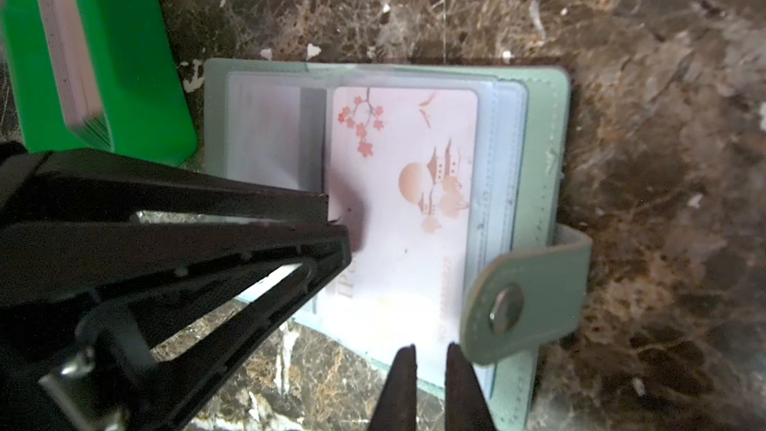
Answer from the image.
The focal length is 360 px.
**Which direction, left or right, would you tug the green tray near (x=145, y=64) to get it farther from the middle of the image? Answer in JSON.**
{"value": "left"}

**To look directly at the card holder near (x=546, y=141), should a person sharing the camera's viewpoint turn right or left? Answer in JSON.**
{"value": "right"}

